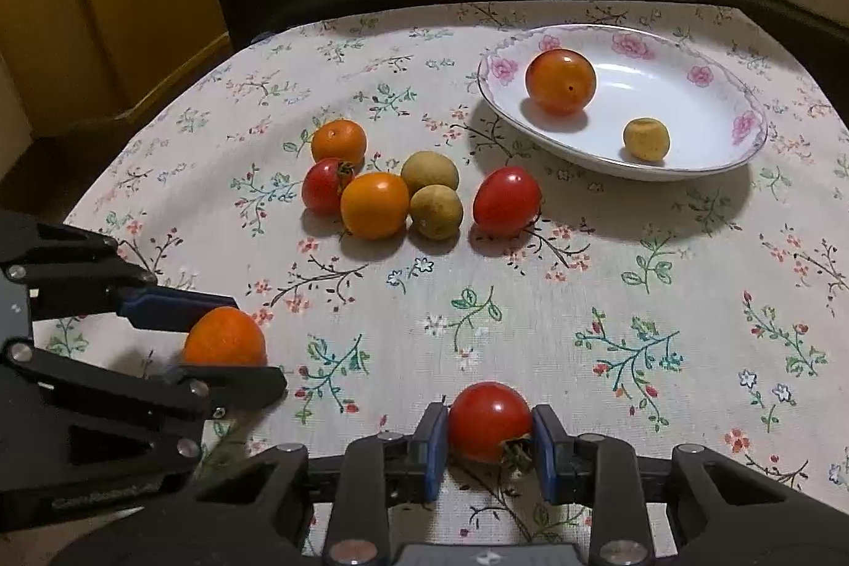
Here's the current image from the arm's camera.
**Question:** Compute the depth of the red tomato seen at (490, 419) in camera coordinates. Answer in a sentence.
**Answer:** From the viewpoint of this photo, the red tomato seen at (490, 419) is 0.132 metres away.

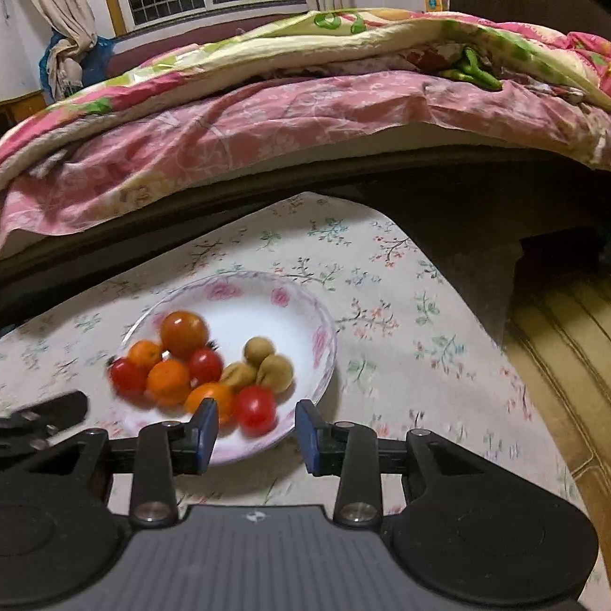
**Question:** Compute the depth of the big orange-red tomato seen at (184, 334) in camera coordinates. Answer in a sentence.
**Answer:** From the viewpoint of this photo, the big orange-red tomato seen at (184, 334) is 0.280 metres away.

